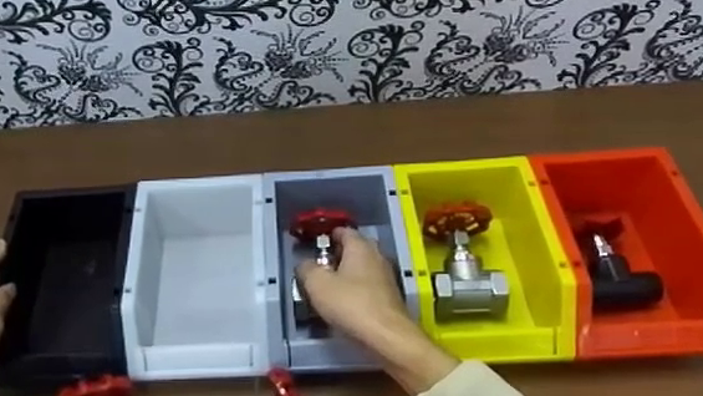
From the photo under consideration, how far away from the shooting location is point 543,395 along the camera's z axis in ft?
1.94

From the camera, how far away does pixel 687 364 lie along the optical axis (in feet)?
1.94

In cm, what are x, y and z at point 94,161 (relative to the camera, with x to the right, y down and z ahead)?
(-31.5, -4.5, 75.9)

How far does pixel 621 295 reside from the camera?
0.60 meters

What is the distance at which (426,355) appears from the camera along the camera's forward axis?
451mm

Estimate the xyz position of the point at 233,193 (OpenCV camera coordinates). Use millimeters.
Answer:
(-120, -5, 652)

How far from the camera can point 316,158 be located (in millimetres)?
799

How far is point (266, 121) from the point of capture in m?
0.80

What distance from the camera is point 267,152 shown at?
0.80 m

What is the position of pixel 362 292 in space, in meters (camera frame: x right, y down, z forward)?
(0.007, 0.070, 0.487)

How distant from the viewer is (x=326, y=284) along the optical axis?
499 millimetres

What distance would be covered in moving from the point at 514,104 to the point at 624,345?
352 mm

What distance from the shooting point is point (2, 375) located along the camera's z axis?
513 millimetres
